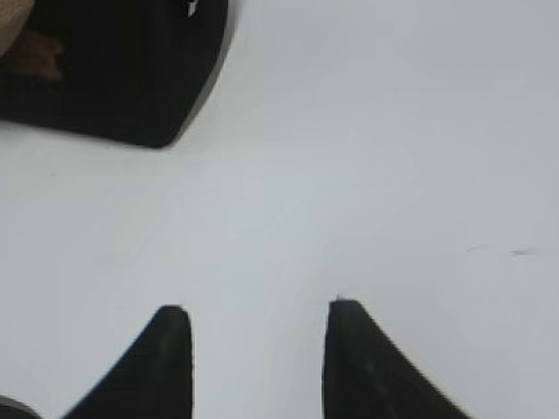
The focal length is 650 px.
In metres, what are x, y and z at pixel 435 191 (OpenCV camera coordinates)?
(0.101, -0.012, 0.428)

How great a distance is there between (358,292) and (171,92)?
0.181 meters

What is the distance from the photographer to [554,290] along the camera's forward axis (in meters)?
0.386

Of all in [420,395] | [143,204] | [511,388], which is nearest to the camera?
[420,395]

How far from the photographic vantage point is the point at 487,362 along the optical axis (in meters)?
0.357

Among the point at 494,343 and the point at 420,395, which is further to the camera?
the point at 494,343

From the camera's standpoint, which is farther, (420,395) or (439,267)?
(439,267)

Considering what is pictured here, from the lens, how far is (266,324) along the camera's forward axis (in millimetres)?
367

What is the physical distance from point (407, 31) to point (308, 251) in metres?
0.226

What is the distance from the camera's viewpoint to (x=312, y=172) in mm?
435

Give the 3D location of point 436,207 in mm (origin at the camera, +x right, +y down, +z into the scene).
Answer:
(100, -1, 420)

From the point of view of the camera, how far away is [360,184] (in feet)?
1.411

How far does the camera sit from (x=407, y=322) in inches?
14.59

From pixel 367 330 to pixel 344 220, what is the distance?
309 millimetres

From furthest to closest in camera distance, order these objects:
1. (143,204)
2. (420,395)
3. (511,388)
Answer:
(143,204) → (511,388) → (420,395)

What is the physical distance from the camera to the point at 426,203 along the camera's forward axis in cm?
42.2

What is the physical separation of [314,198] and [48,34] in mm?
190

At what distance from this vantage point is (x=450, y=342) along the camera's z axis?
14.33 inches

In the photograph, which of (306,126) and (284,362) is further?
(306,126)

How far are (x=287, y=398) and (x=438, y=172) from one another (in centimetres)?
18.6

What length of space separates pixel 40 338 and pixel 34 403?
37 mm

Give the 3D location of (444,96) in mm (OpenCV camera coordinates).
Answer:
(120, -82, 482)

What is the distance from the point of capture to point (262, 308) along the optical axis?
0.373 m
